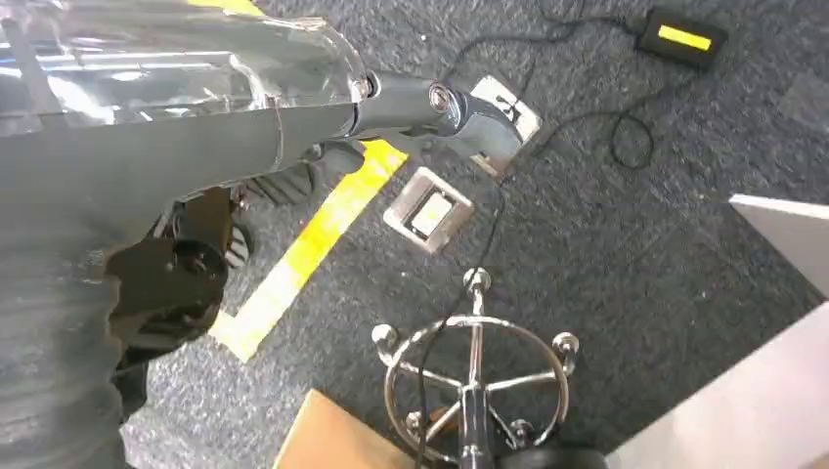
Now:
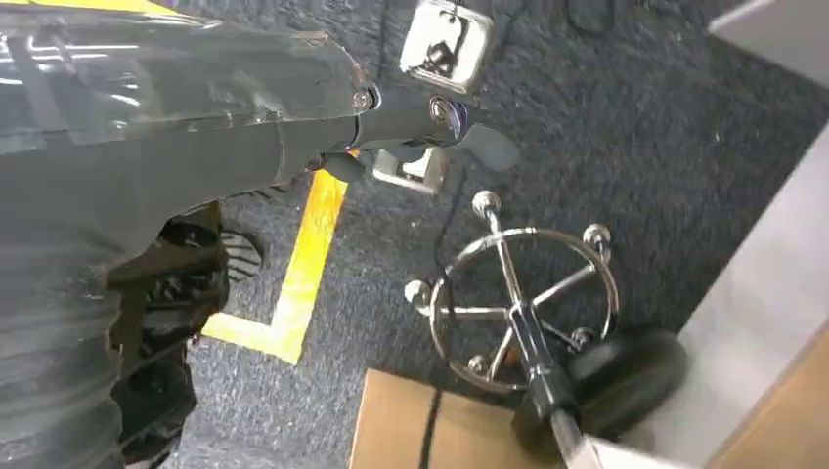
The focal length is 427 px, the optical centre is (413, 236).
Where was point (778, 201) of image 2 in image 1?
[737, 370]
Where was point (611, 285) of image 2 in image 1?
[565, 396]
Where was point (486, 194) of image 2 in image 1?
[480, 272]
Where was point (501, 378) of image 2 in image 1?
[433, 444]
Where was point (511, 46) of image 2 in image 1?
[551, 149]
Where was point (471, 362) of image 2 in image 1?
[410, 416]
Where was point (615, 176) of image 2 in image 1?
[602, 296]
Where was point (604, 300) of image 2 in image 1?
[553, 405]
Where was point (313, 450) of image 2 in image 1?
[230, 446]
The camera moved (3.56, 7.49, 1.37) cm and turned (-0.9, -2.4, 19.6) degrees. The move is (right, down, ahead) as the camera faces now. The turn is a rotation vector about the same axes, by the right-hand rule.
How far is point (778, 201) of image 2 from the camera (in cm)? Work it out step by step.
In image 1: (737, 370)
Lens distortion: small
With the camera's turn undone = (737, 370) rotated by (0.9, 2.4, -19.6) degrees = (791, 244)
Parallax in y = 244 − 201 = 43 px
Pixels from centre = 244 − 236 = 8 px
Depth = (focal length × move down − pixels from centre × move ahead) / parallax = (427 × 7.49 − 8 × 1.37) / 43 = (3198.23 − 10.96) / 43 = 3187.27 / 43 = 74.1 cm
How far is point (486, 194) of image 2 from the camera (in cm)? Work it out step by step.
In image 1: (480, 272)
Lens distortion: small
With the camera's turn undone = (480, 272) rotated by (0.9, 2.4, -19.6) degrees = (505, 238)
Parallax in y = 238 − 194 = 44 px
Pixels from centre = 238 − 236 = 2 px
Depth = (focal length × move down − pixels from centre × move ahead) / parallax = (427 × 7.49 − 2 × 1.37) / 44 = (3198.23 − 2.74) / 44 = 3195.49 / 44 = 72.6 cm
